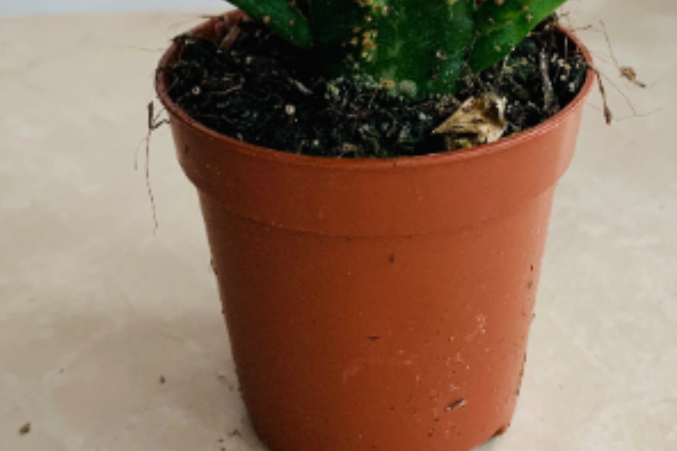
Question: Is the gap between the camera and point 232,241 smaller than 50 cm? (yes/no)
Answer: yes

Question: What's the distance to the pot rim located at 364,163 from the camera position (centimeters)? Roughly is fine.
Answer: 23 cm

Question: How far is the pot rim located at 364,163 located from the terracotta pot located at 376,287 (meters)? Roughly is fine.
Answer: 0.02 m

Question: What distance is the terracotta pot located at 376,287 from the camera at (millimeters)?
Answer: 240 mm

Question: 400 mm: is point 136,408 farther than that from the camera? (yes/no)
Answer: no

